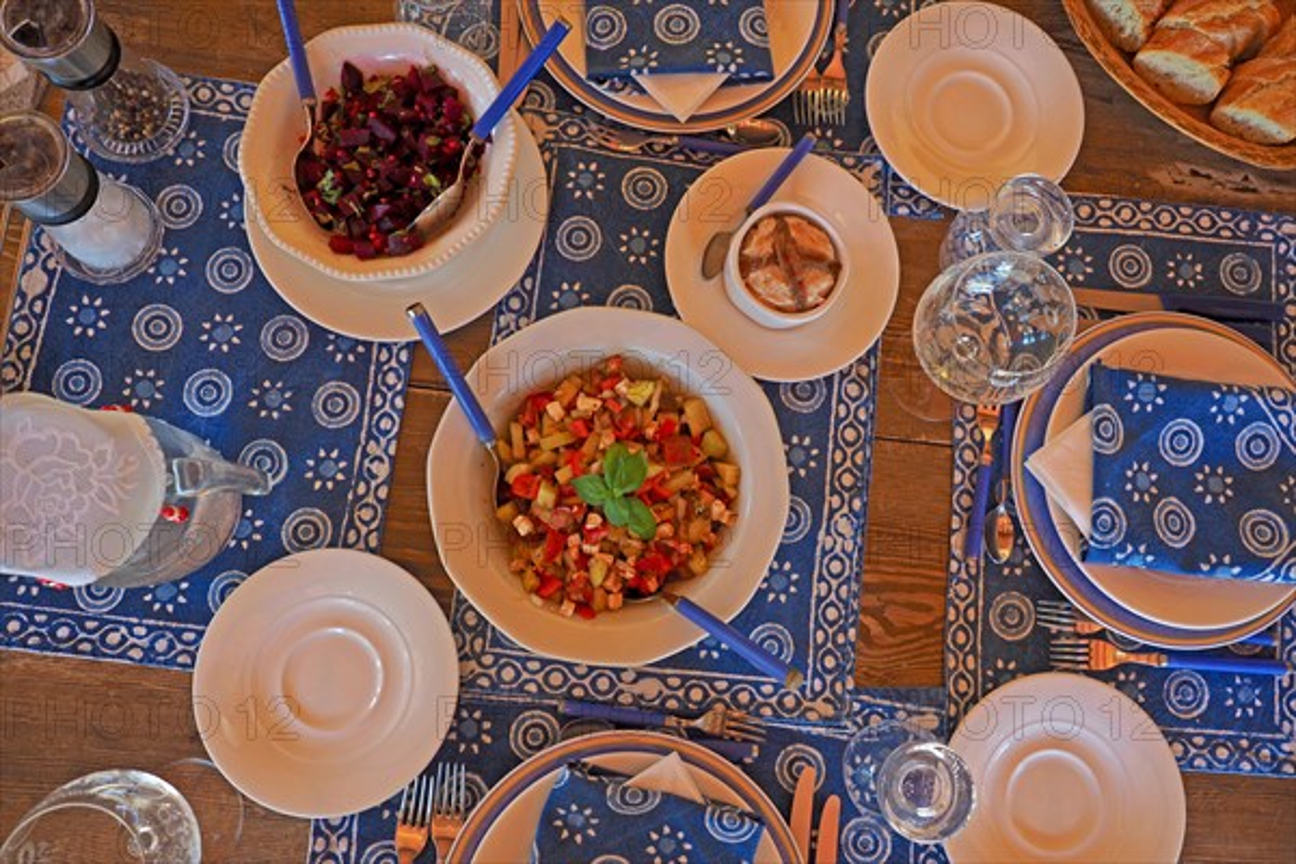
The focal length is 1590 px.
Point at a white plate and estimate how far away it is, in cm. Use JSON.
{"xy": [489, 538], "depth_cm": 102.6}
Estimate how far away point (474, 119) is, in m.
1.044
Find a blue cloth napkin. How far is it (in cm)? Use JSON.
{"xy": [1193, 476], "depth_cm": 106.7}
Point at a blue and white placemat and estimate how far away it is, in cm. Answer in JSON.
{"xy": [808, 417], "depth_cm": 109.9}
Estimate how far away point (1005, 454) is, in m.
1.095
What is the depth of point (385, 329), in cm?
106.6
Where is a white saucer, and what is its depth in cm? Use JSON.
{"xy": [428, 290], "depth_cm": 107.7}
